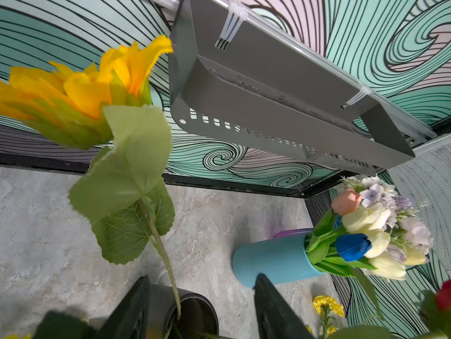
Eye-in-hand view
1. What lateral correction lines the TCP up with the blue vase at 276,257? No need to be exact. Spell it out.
Fifteen centimetres right.
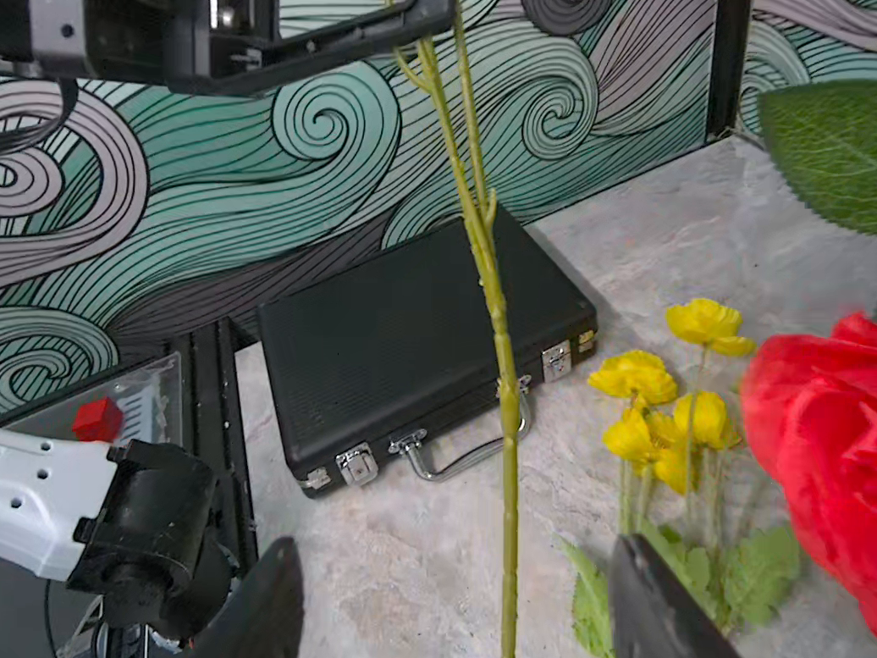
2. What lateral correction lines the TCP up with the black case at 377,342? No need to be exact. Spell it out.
Seven centimetres left.
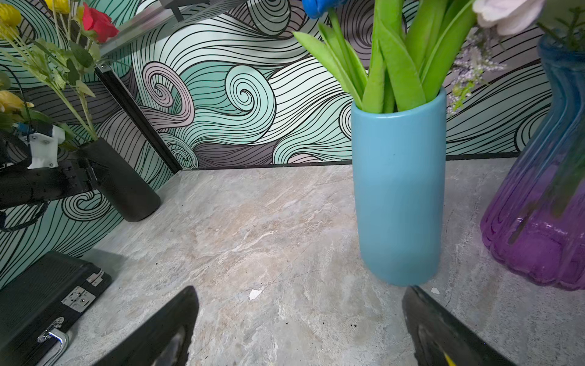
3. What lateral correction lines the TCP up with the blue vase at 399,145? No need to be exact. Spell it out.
Eight centimetres right.
